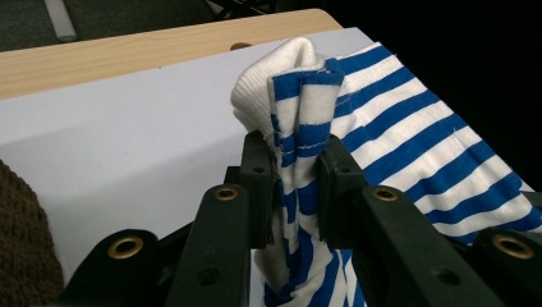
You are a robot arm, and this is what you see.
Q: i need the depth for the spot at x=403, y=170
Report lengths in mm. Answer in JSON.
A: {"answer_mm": 130}
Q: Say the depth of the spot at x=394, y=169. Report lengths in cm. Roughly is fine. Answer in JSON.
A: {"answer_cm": 13}
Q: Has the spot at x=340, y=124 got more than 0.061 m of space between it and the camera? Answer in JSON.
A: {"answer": true}
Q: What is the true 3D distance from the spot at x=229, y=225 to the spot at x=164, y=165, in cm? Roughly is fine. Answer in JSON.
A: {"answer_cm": 25}
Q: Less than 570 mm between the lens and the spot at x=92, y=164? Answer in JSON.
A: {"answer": true}
